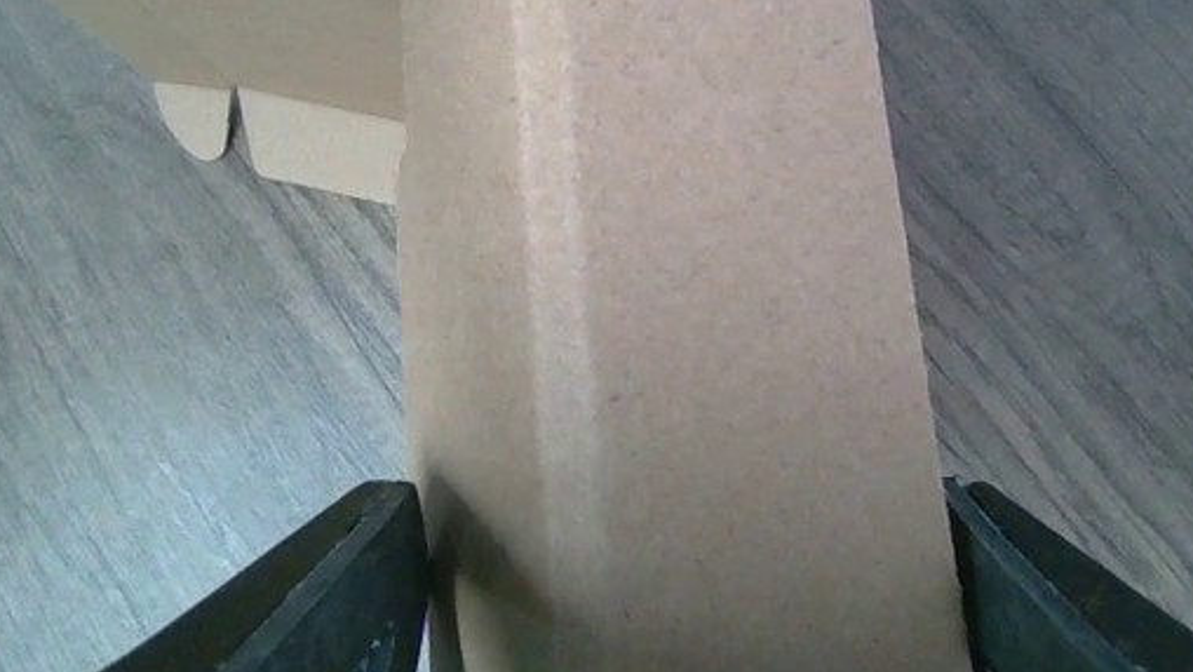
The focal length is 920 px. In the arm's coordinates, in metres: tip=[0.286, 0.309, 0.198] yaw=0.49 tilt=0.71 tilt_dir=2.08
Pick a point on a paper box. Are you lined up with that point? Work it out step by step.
Paper box: at (672, 440)
Going straight down, the gripper lands at: (675, 535)
Error right in the image ~ 0.000 m
Error up in the image ~ 0.009 m
Image right, in the arm's axes = (cos(yaw), sin(yaw)) = (cos(0.49), sin(0.49)) = (0.882, 0.471)
Image up, in the arm's axes = (-sin(yaw), cos(yaw)) = (-0.471, 0.882)
Move = error right * image right + error up * image up = 0.000 * (0.882, 0.471) + 0.009 * (-0.471, 0.882) = (-0.004, 0.008) m
Goal = tip + move = (0.286, 0.309) + (-0.004, 0.008) = (0.282, 0.317) m
Distance to move = sqrt((-0.004)**2 + 0.008**2) = 0.009 m
Lined up (within 0.02 m)? 0.009 < 0.02, so yes
